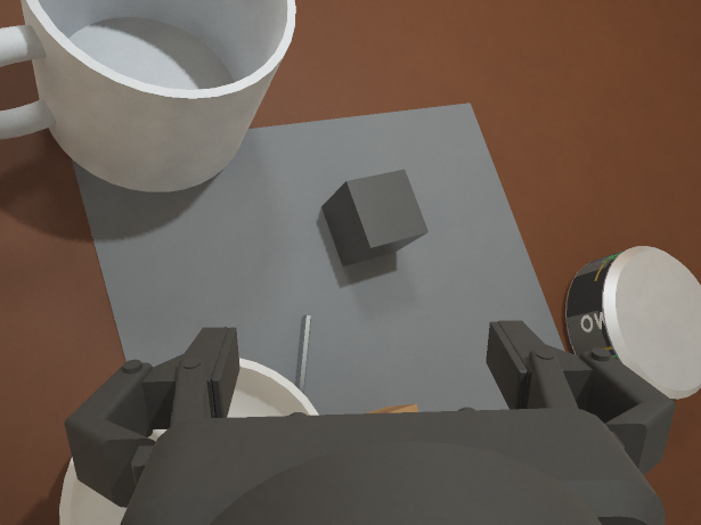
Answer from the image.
(1) What distance is the can at (645,318) from the camera at?
Solution: The estimated depth of the can at (645,318) from the camera is 29.4 centimeters.
(2) 60 centimeters — is the block at (373,216) closer than that to the camera? Return a boolean.
Solution: True
(3) Estimate the distance that separates the can at (645,318) and the block at (373,216).
Solution: The can at (645,318) and the block at (373,216) are 16.2 centimeters apart.
(4) Between the mug at (149,49) and the point at (439,304), what's the distance?
Solution: distance from the mug at (149,49) to the point at (439,304) is roughly 18.5 centimeters
(5) So how far away from us is the mug at (149,49) in this picture?
Solution: The mug at (149,49) sits 25.5 centimeters from the camera.
